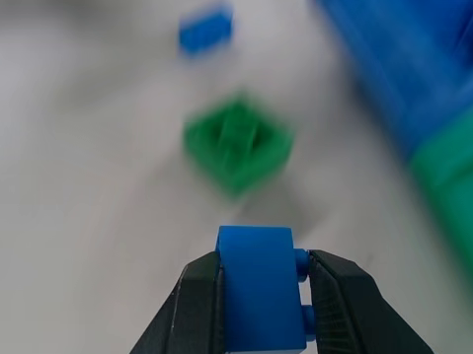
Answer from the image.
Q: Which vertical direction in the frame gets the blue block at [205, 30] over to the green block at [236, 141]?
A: Down
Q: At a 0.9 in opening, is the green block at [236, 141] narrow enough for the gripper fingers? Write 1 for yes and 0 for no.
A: 0
